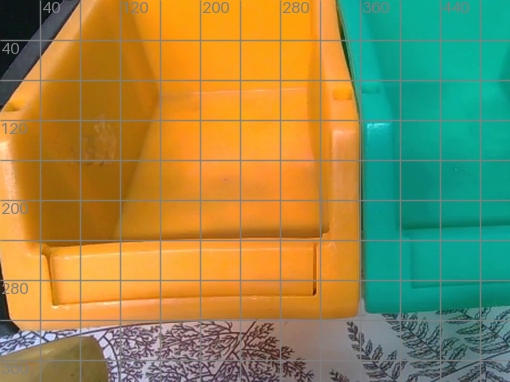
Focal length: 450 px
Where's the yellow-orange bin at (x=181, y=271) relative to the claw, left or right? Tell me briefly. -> Left, I think.
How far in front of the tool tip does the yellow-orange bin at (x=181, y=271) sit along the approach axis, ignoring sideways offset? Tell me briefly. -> Around 5.3 centimetres forward.
